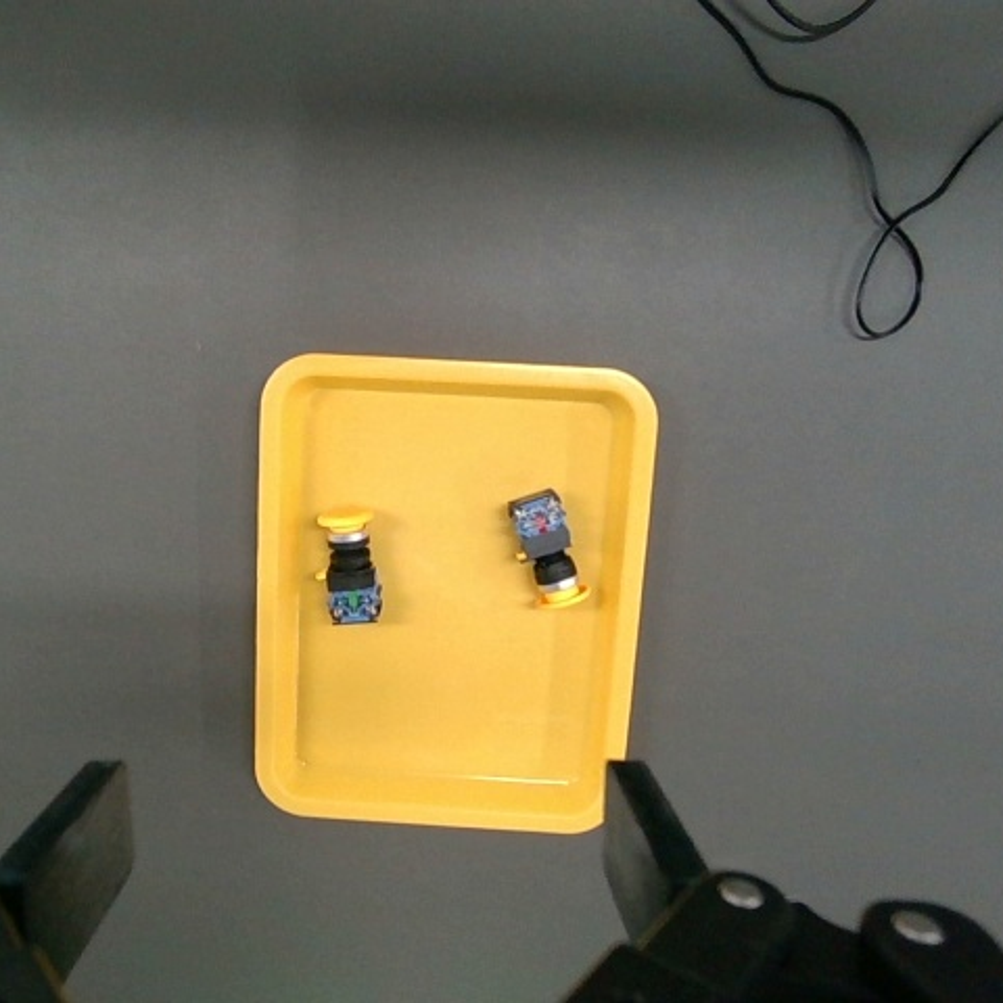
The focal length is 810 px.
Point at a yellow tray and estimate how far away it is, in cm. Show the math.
Position in the image: (475, 709)
Endpoints: (438, 823), (462, 362)
Apparent size = √((462 − 438)² + (823 − 362)²) = 462 px
Physical size ≈ 33.1 cm
Depth = focal length × physical size / apparent size = 810 × 33.1 / 462 = 58.0 cm
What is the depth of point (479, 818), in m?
0.586
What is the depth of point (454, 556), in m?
0.580
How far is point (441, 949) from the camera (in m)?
0.632
